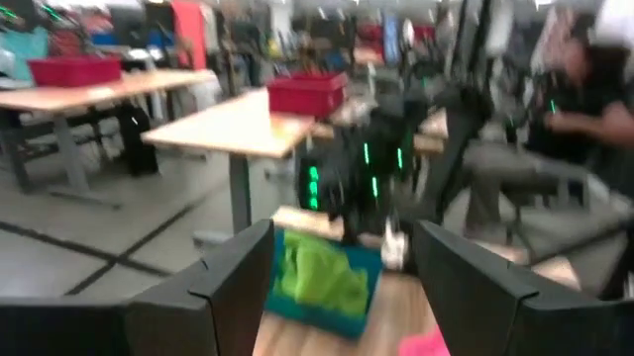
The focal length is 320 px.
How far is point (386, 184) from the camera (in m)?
0.520
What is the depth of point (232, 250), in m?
0.080
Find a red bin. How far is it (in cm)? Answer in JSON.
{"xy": [69, 72], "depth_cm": 257.2}
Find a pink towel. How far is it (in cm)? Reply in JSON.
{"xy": [426, 340], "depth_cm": 57.1}
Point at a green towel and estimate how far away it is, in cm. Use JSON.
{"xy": [318, 280], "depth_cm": 57.3}
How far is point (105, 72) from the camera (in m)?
2.845
